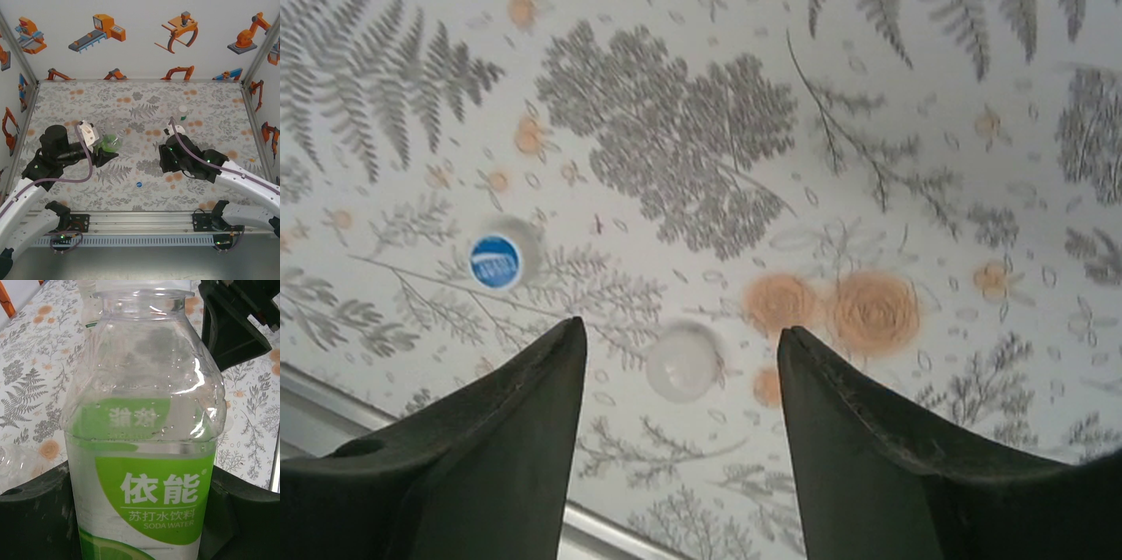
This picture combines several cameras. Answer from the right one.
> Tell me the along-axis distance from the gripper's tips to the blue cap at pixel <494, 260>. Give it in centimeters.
Approximately 10.3 centimeters
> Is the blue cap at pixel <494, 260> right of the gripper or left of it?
Left
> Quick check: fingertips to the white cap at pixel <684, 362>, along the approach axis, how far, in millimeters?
Approximately 71 millimeters
